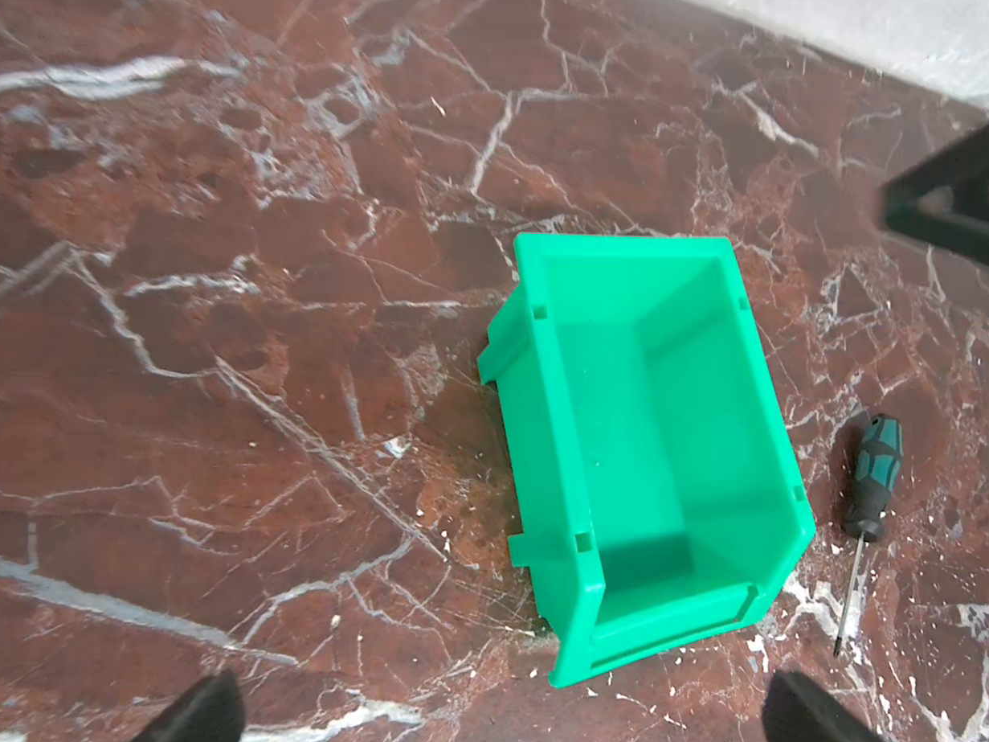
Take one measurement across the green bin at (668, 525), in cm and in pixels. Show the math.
Real span ≈ 19.0 cm
Edge pixels: (571, 235), (693, 640)
Span in the image = √((693 - 571)² + (640 - 235)²) = 423 px
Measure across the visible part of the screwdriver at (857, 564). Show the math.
Real span ≈ 14.9 cm
Edge pixels: (839, 654), (888, 416)
Span in the image = √((888 - 839)² + (654 - 416)²) = 243 px
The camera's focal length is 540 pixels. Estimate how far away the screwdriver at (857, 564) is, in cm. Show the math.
Distance = focal length · real span / span in the image = 540 · 14.9 / 243 = 33.1 cm
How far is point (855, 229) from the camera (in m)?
0.445
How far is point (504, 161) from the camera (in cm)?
34.2
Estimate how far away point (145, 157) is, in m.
0.268
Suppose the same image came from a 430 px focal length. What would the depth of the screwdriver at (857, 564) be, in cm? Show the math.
Distance = focal length · real span / span in the image = 430 · 14.9 / 243 = 26.4 cm
